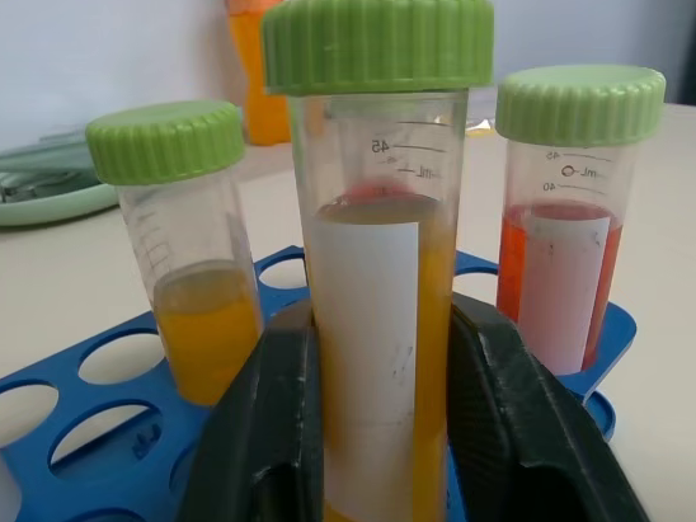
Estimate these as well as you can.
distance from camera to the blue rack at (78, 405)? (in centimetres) approx. 14.7 centimetres
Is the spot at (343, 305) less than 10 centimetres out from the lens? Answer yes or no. yes
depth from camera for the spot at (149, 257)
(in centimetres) approx. 12.5 centimetres
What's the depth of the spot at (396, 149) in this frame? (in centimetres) approx. 7.2 centimetres
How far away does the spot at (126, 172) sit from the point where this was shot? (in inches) approx. 4.3 inches
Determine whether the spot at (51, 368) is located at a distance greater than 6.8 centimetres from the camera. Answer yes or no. yes
